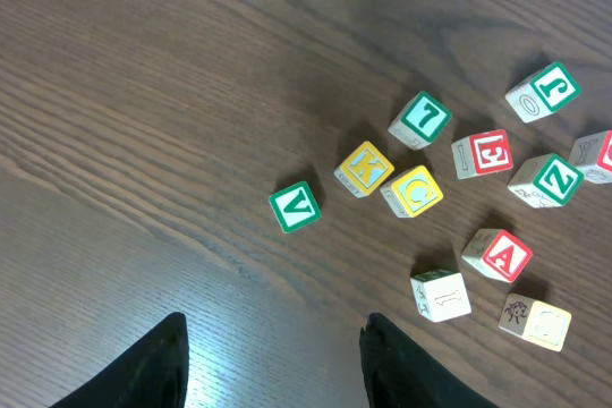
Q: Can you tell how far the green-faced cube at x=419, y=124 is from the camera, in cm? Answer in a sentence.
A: The green-faced cube at x=419, y=124 has a depth from the camera of 27.2 centimetres.
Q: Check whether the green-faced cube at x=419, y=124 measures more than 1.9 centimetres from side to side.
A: Yes.
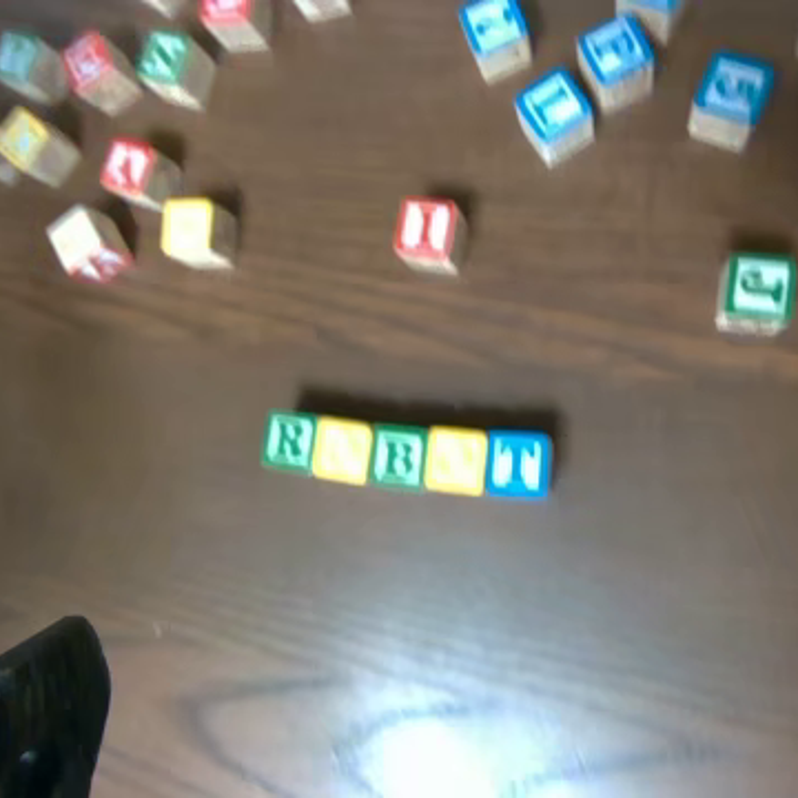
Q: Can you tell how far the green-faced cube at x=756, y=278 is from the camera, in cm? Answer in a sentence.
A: The green-faced cube at x=756, y=278 has a depth from the camera of 34.0 centimetres.
